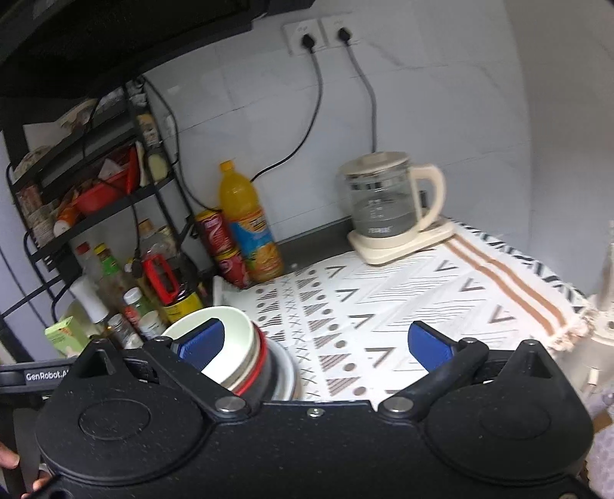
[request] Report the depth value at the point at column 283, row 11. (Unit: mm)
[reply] Roughly 478 mm
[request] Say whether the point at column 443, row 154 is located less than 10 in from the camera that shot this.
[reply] No
